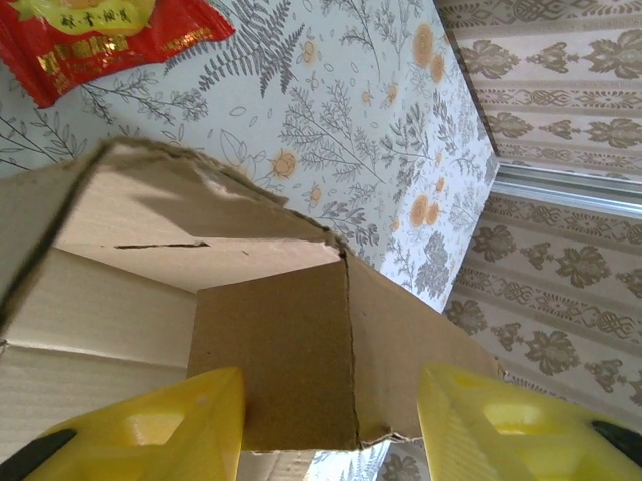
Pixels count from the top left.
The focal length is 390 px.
Question: please estimate depth for pixel (478, 208)
(a) 63.6 centimetres
(b) 41.6 centimetres
Answer: a

Question: How far back from the lens is pixel (331, 201)?
(a) 63.7 centimetres
(b) 34.2 centimetres
Answer: b

Question: Compare pixel (392, 194) with pixel (624, 140): which one is closer to the camera?
(a) pixel (624, 140)
(b) pixel (392, 194)
Answer: b

